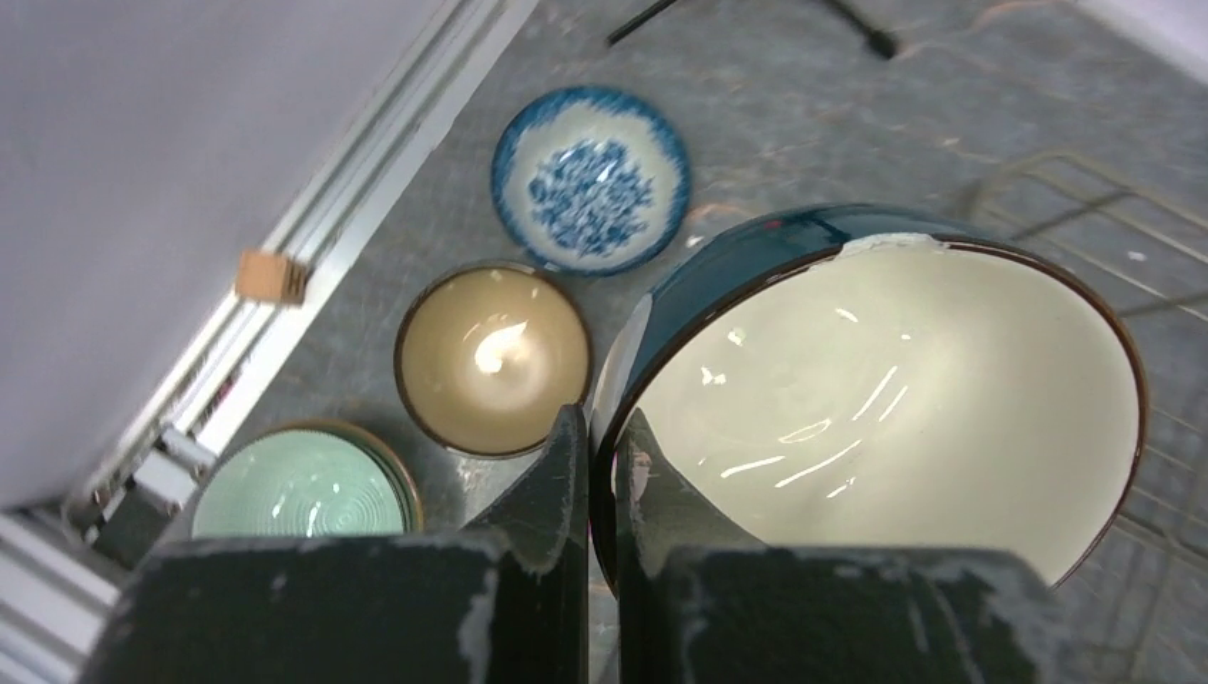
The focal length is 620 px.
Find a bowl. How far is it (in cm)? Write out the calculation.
Pixel: (589, 164)
Opposite edges: (492, 180), (688, 180)
Size in the image = 688 - 492 = 196 px
True size ≈ 11.8 cm
Distance = focal length · true size / size in the image = 620 · 11.8 / 196 = 37.3 cm
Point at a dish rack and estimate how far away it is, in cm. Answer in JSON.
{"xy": [1054, 205], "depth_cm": 44.1}
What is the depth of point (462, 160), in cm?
41.9
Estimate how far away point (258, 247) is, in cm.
42.2
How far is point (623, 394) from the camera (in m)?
0.108
